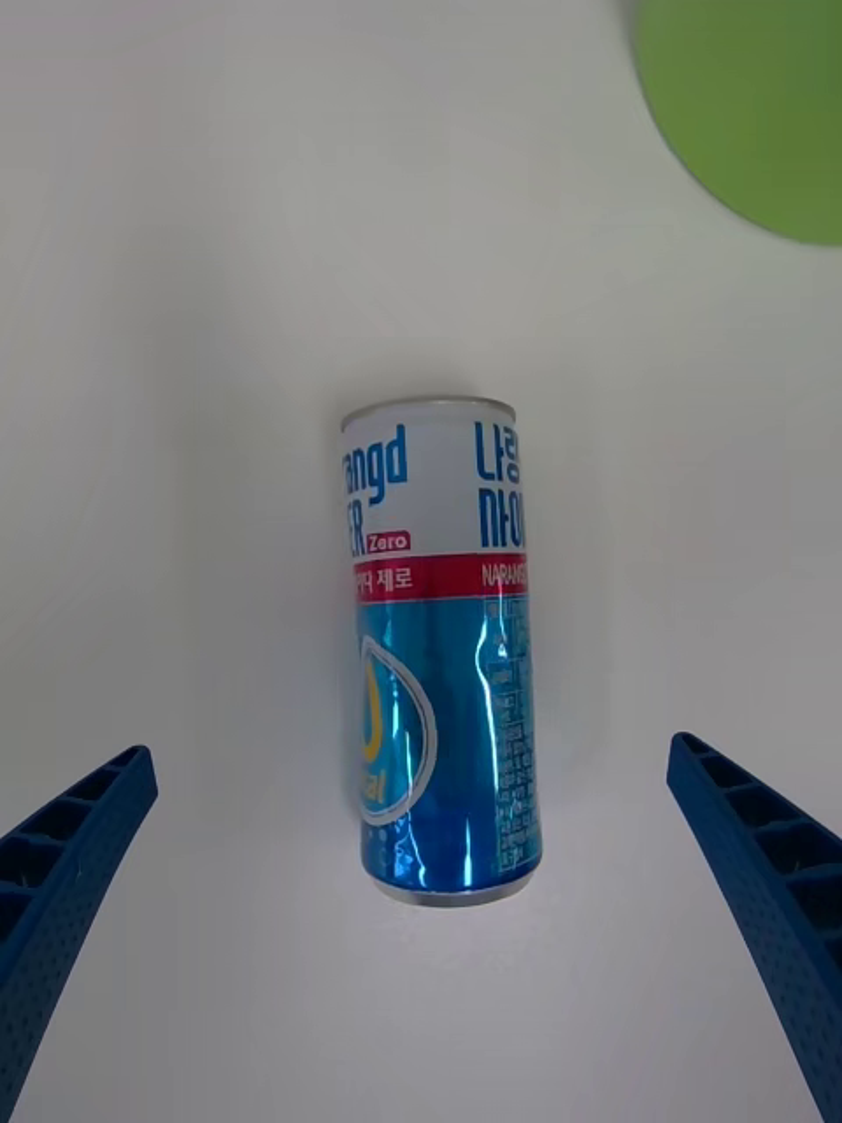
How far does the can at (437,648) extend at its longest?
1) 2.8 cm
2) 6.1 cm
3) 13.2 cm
3) 13.2 cm
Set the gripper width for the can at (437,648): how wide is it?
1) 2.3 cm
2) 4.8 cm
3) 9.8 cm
2) 4.8 cm
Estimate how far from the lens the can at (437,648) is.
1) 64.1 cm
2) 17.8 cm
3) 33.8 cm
2) 17.8 cm
